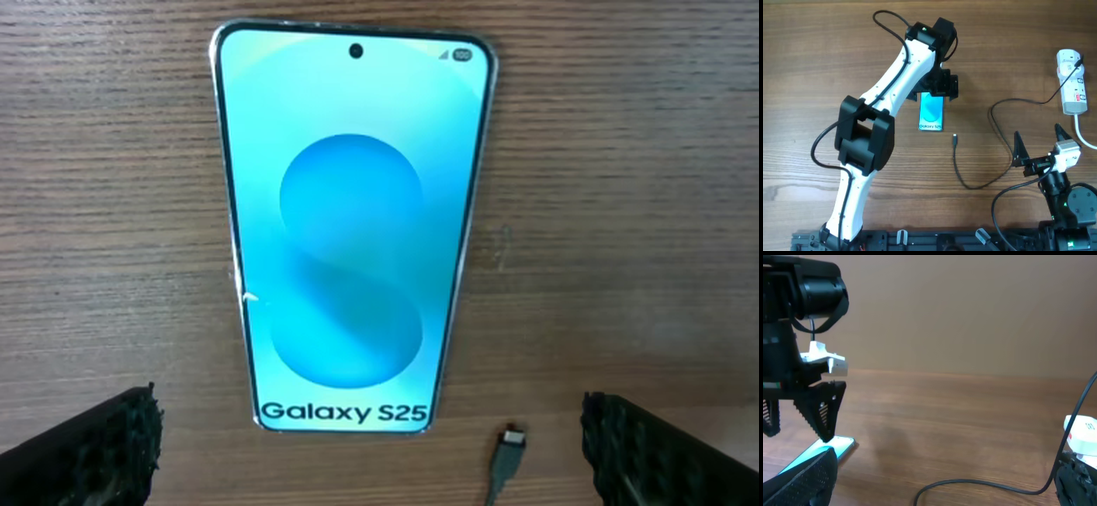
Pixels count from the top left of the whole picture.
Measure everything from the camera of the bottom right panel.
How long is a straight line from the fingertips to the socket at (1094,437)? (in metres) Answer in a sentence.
Measured at the fingertips, my distance to the socket at (1094,437) is 0.299 metres.

